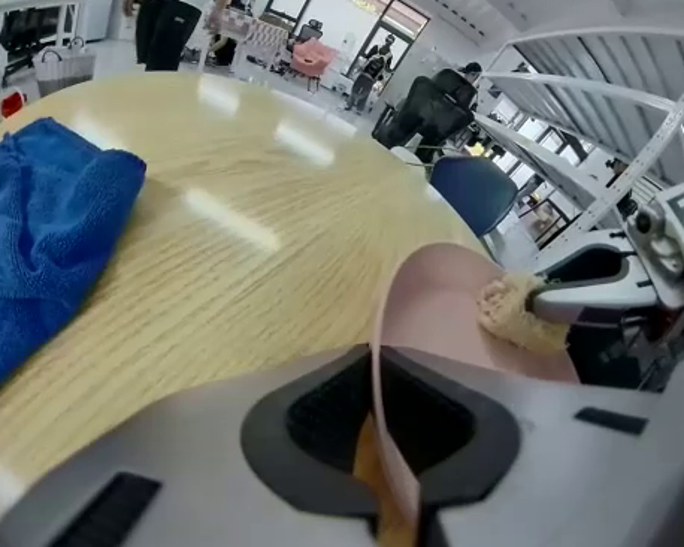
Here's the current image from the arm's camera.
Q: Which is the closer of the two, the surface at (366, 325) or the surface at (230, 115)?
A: the surface at (366, 325)
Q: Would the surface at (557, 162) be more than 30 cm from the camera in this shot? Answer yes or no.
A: yes
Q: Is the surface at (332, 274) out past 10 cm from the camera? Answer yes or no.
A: yes
